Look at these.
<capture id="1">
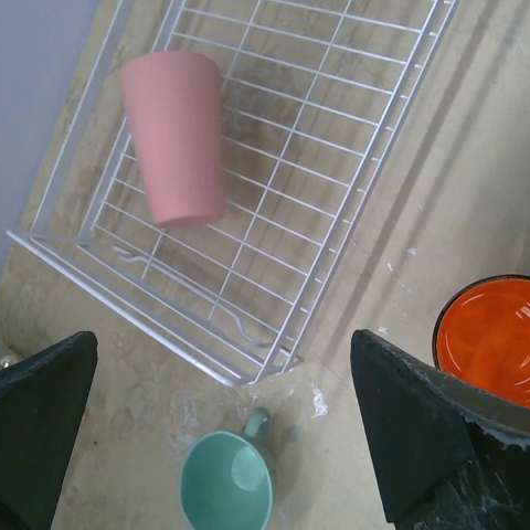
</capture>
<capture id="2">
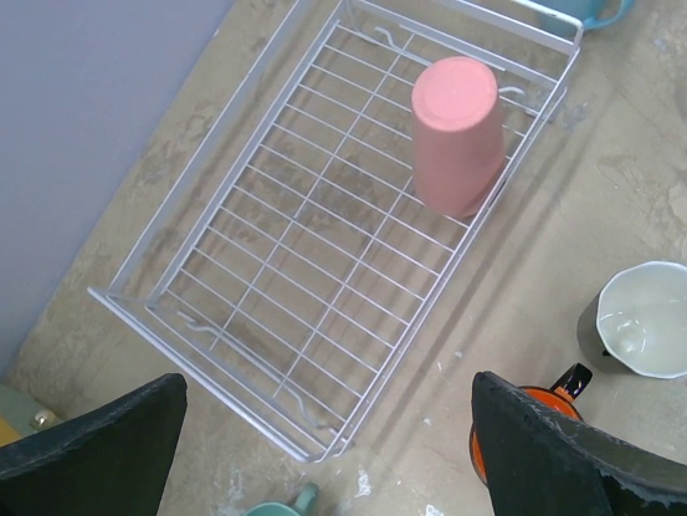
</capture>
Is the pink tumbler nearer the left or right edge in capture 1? Left.
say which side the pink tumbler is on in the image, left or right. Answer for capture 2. Right.
